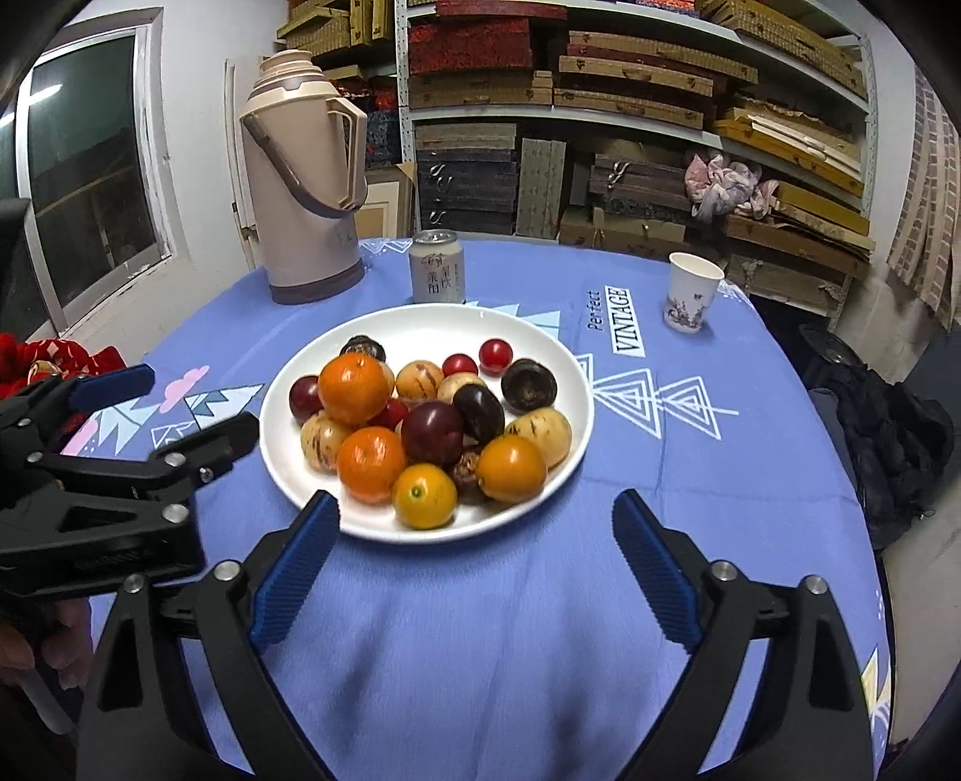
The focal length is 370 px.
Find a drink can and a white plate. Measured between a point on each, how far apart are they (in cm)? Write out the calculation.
Drink can: pixel (437, 266), depth: about 39.6 cm
White plate: pixel (564, 372), depth: about 29.8 cm
Offset across the image: about 17.1 cm
Depth offset = 39.6 - 29.8 = 9.8 cm
Straight-line distance = sqrt(offset across the image^2 + depth offset^2) = sqrt(17.1^2 + 9.8^2) = 19.7 cm
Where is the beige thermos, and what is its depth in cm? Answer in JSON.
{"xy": [306, 180], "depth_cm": 38.1}
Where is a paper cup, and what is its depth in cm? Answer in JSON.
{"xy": [691, 291], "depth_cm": 36.2}
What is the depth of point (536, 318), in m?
0.421
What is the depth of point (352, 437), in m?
0.218
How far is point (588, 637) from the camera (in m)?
0.164
